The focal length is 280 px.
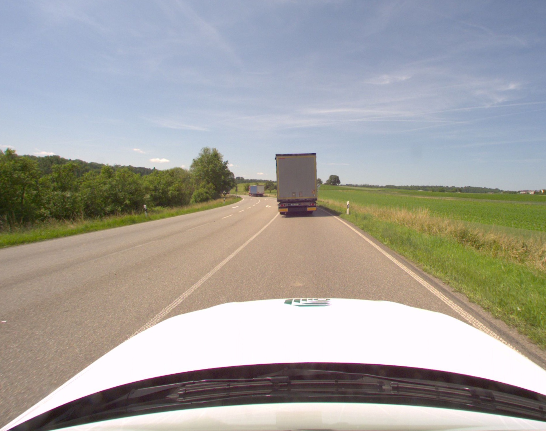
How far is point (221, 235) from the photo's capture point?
10.9 meters

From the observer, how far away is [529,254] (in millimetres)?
5508

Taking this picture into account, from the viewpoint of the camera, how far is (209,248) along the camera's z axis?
26.7 ft

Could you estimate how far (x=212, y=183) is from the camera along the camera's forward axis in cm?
7735

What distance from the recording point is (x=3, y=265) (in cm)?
719

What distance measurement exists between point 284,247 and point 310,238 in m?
1.59

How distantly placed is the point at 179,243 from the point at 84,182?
1964 centimetres

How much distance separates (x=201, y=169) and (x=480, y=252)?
72.8 meters

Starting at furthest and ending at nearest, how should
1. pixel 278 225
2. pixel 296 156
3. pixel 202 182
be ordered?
pixel 202 182 > pixel 296 156 > pixel 278 225

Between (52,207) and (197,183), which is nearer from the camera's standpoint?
(52,207)

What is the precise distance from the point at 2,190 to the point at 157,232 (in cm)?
1228

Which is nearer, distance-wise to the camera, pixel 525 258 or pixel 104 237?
pixel 525 258

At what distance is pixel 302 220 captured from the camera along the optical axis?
15468 mm

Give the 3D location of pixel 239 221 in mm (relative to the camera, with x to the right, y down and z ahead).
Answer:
(-1810, 283, 16601)

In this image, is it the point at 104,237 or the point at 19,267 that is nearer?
the point at 19,267

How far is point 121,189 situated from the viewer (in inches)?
1118

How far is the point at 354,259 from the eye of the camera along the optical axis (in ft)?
21.0

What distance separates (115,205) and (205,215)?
35.9 ft

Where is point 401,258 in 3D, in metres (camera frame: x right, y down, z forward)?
(3.00, 0.99, 6.35)

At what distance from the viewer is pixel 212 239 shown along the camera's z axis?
1001 cm

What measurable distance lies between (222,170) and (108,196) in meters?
51.4

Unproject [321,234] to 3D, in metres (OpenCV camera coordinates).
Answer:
(1.82, 0.67, 10.27)

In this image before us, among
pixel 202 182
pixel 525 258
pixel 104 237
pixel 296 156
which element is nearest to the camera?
pixel 525 258
